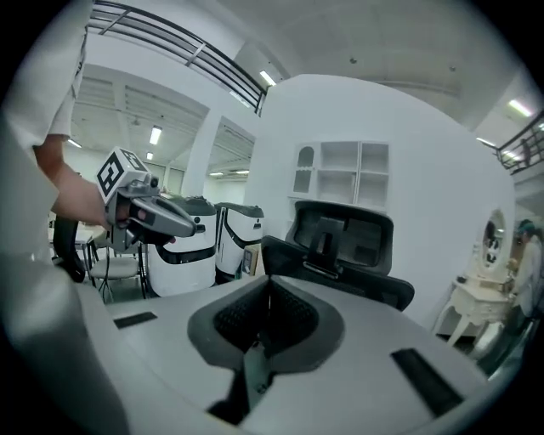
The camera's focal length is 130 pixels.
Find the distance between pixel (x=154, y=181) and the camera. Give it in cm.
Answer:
Around 17 centimeters.
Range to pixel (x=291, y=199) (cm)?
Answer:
Around 142 centimeters.
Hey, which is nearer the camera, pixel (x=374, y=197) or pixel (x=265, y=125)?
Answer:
Pixel (x=374, y=197).
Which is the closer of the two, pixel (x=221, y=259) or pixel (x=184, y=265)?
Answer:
Pixel (x=184, y=265).
